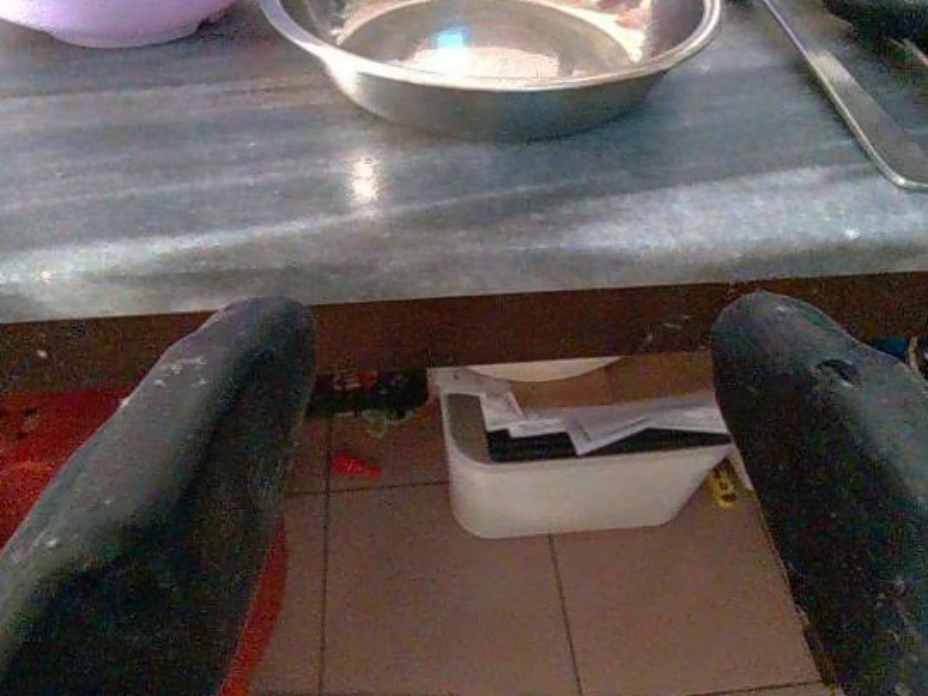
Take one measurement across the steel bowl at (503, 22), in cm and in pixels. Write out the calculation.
Real span ≈ 13.3 cm
Edge pixels: (260, 0), (708, 41)
Apparent span = √((708 − 260)² + (41 − 0)²) = 450 px
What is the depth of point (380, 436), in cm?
90.7
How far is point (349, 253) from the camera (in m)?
0.176
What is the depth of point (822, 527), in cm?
7.2
